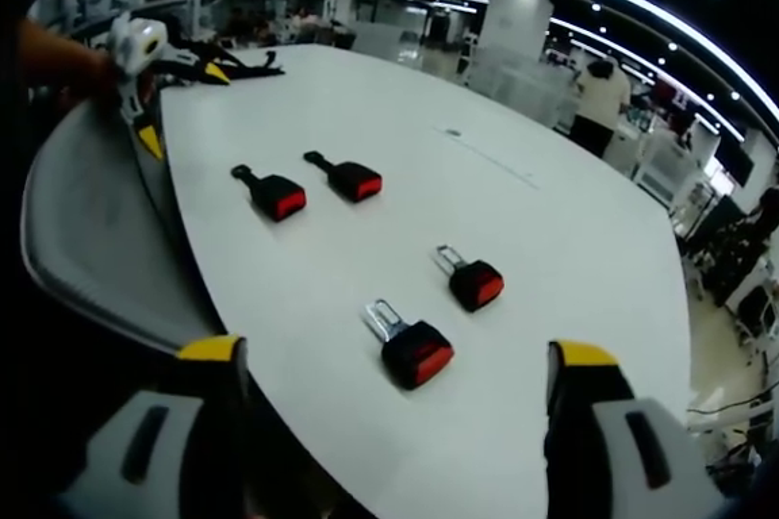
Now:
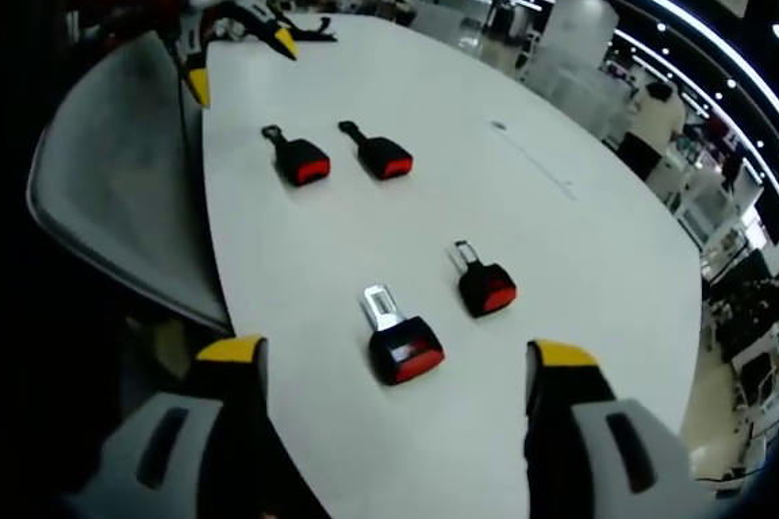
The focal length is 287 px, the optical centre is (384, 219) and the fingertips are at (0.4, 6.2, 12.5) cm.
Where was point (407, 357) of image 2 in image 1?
[421, 360]
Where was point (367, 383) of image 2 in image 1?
[387, 390]
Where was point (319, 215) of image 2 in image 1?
[304, 244]
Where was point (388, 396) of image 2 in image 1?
[410, 399]
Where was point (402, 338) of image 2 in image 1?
[412, 344]
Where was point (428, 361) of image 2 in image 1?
[440, 360]
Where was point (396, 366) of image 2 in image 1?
[413, 371]
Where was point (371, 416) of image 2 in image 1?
[396, 420]
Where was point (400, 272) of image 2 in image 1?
[392, 283]
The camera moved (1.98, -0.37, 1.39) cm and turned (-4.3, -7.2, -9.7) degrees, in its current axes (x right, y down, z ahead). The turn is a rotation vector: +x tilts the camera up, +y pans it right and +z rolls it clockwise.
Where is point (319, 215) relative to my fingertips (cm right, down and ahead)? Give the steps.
In image 1: (304, 244)
Lens distortion: too large to triangulate
Depth ≈ 31.2 cm
Right of the camera = (x − centre x) × depth ÷ focal length = (319 − 384) × 31.2 ÷ 287 = -7.1 cm
Down from the camera = (y − centre y) × depth ÷ focal length = (215 − 219) × 31.2 ÷ 287 = -0.4 cm
Offset = (right, down, depth) − fingertips = (-7.1, -0.4, 31.2) − (0.4, 6.2, 12.5) = (-7.5, -6.6, 18.7) cm
Between the fingers? no
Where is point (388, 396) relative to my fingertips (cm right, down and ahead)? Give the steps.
In image 1: (410, 399)
Lens distortion: too large to triangulate
Depth ≈ 19.6 cm
Right of the camera ≈ 0.3 cm
Down from the camera ≈ 14.0 cm
Offset = (right, down, depth) − fingertips = (0.3, 14.0, 19.6) − (0.4, 6.2, 12.5) = (-0.1, 7.8, 7.1) cm
Between the fingers? no
